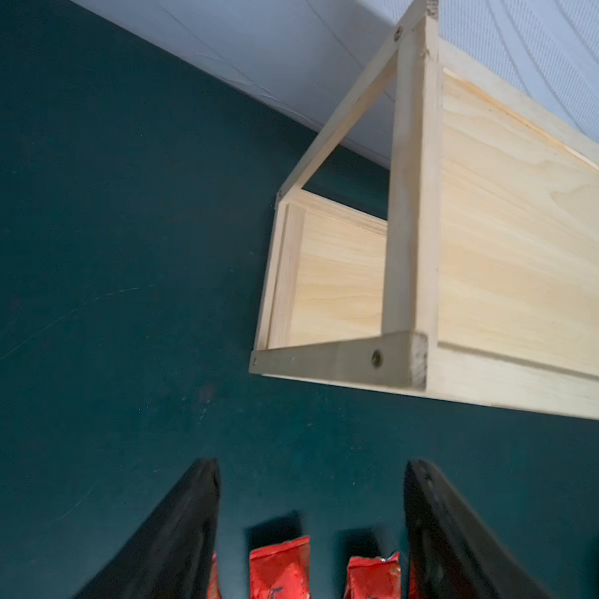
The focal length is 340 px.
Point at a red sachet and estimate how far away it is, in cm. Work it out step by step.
Location: (277, 562)
Edges: (250, 568), (309, 567)
Span in pixels = √((309 − 250)² + (568 − 567)²) = 59 px
Actual span ≈ 5.1 cm
Distance = focal length × actual span ÷ span in pixels = 340 × 5.1 ÷ 59 = 29.4 cm
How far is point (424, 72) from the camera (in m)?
0.156
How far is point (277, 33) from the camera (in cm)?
31.8
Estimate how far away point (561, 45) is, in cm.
27.8
